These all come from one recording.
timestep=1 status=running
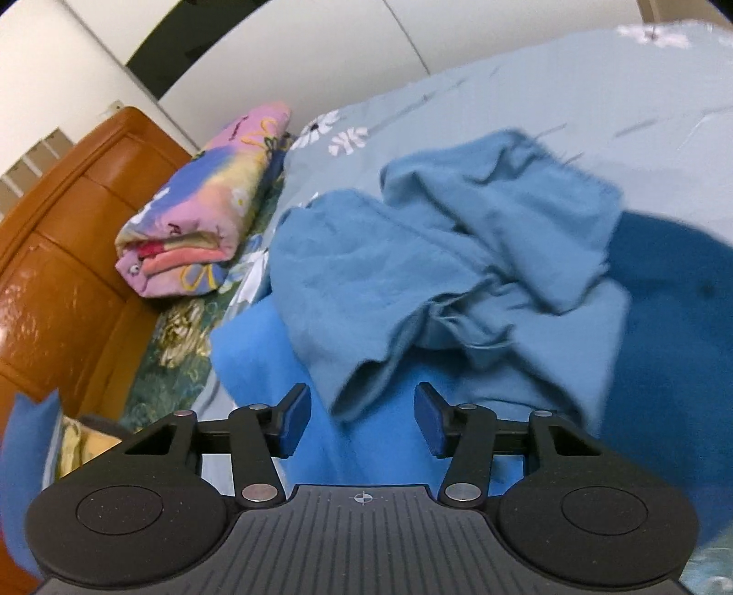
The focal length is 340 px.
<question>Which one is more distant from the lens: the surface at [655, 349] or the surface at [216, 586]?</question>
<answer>Farther: the surface at [655, 349]</answer>
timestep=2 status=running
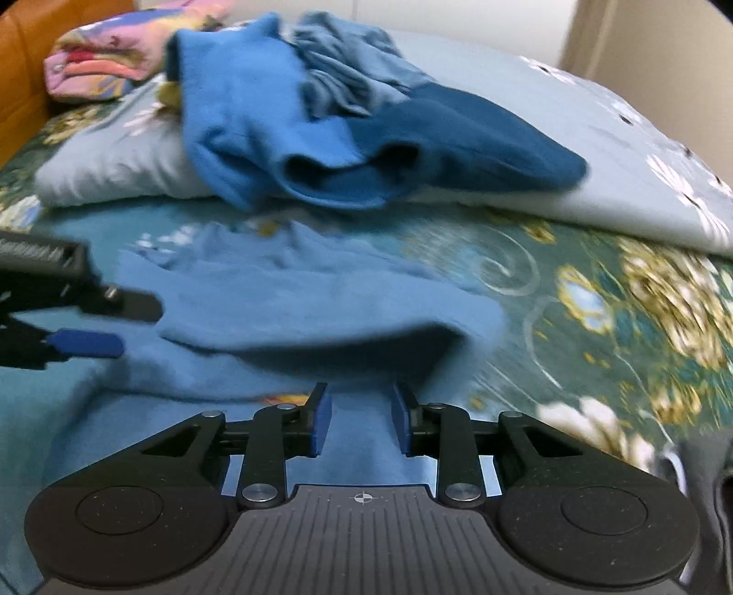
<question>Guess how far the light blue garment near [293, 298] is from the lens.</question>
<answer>It's 27.2 centimetres away.</answer>
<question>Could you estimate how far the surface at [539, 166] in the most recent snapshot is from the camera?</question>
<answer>It's about 31.9 centimetres away.</answer>
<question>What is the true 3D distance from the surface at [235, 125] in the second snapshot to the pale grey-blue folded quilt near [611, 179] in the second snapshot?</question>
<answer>49.9 centimetres or so.</answer>
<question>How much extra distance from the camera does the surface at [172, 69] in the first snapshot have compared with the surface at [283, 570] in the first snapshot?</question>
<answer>Around 102.9 centimetres, I think.</answer>
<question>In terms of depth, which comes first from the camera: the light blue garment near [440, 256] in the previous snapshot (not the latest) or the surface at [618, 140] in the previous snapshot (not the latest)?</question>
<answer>The light blue garment near [440, 256] in the previous snapshot (not the latest) is in front.</answer>
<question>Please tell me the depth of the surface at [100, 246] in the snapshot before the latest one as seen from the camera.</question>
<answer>The surface at [100, 246] in the snapshot before the latest one sits about 77.8 centimetres away.</answer>
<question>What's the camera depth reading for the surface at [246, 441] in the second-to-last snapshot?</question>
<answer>Estimated at 7.7 centimetres.</answer>
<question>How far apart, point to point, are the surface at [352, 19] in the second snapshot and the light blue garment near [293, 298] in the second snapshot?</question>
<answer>Around 158.2 centimetres, point to point.</answer>
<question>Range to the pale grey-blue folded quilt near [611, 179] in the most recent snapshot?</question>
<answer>About 37.7 centimetres from the camera.</answer>
